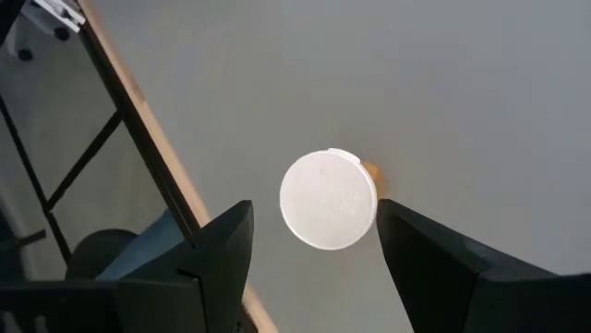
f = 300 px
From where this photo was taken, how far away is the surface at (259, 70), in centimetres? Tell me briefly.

Looks like 22.4 cm.

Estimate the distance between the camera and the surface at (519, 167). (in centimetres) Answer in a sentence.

Its depth is about 15.9 cm.

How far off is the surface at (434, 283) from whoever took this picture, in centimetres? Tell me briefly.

7.5 cm.

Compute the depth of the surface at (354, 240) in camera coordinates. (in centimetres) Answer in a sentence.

That's 13.1 cm.

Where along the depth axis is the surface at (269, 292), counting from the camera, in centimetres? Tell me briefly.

Roughly 22.5 cm from the viewpoint.

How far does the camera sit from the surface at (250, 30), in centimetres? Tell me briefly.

22.6 cm or so.

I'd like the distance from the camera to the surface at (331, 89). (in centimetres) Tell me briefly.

Estimated at 20.1 cm.

